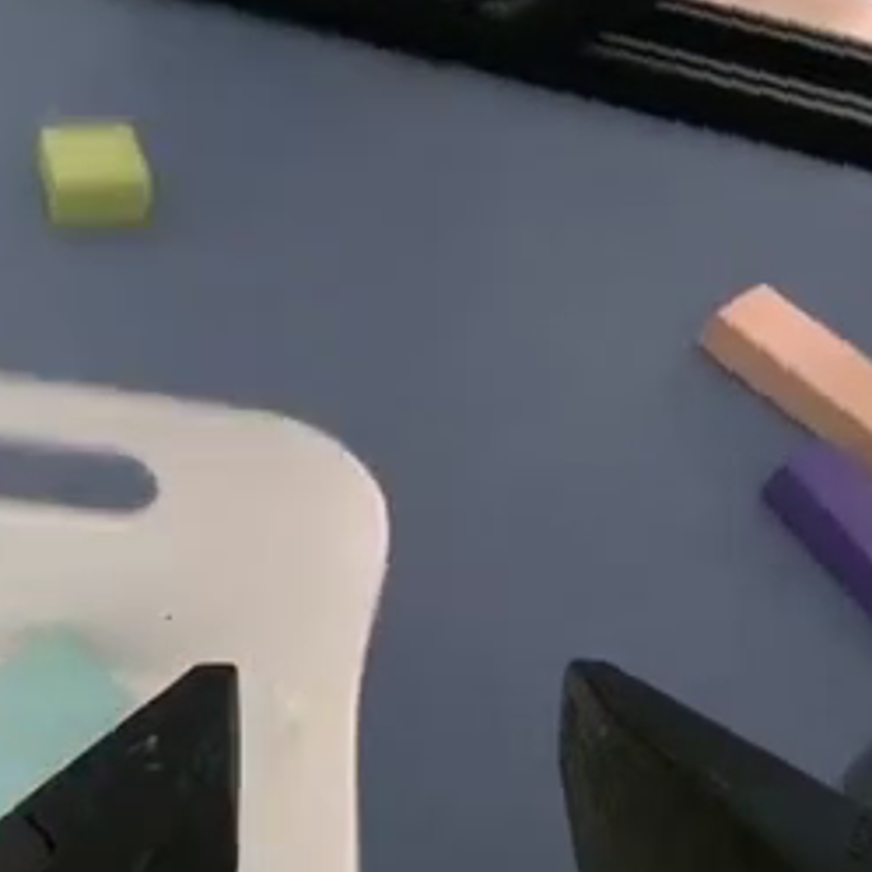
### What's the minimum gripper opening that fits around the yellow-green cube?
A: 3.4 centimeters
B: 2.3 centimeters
A

